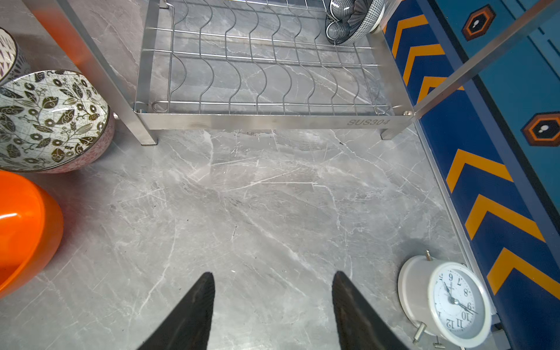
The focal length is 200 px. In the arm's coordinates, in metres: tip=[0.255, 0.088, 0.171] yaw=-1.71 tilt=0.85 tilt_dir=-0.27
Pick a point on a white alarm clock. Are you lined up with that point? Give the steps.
White alarm clock: at (448, 299)
Where the gripper would land if lowered vertically: (255, 266)
Offset right in the picture ≈ 0.227 m
Offset up in the picture ≈ -0.033 m
Picture right, in the arm's axes = (cos(yaw), sin(yaw)) = (cos(-1.71), sin(-1.71)) = (-0.139, -0.990)
Picture up, in the arm's axes = (-sin(yaw), cos(yaw)) = (0.990, -0.139)
Move = offset right × picture right + offset up × picture up = 0.227 × (-0.139, -0.990) + (-0.033) × (0.990, -0.139) = (-0.064, -0.220) m
Target = tip + move = (0.255, 0.088) + (-0.064, -0.220) = (0.191, -0.132) m
Distance to move = √((-0.064)² + (-0.220)²) = 0.229 m
Lined up (within 0.02 m)? 0.229 ≥ 0.02, so no
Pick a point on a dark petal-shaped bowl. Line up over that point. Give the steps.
Dark petal-shaped bowl: at (351, 18)
Where the gripper would land if lowered vertically: (255, 266)
Offset right in the picture ≈ 0.162 m
Offset up in the picture ≈ 0.399 m
Picture right, in the arm's axes = (cos(yaw), sin(yaw)) = (cos(-1.71), sin(-1.71)) = (-0.139, -0.990)
Picture up, in the arm's axes = (-sin(yaw), cos(yaw)) = (0.990, -0.139)
Move = offset right × picture right + offset up × picture up = 0.162 × (-0.139, -0.990) + 0.399 × (0.990, -0.139) = (0.372, -0.216) m
Target = tip + move = (0.255, 0.088) + (0.372, -0.216) = (0.627, -0.128) m
Distance to move = √(0.372² + (-0.216)²) = 0.430 m
Lined up before moving (within 0.02 m)? 0.430 ≥ 0.02, so no
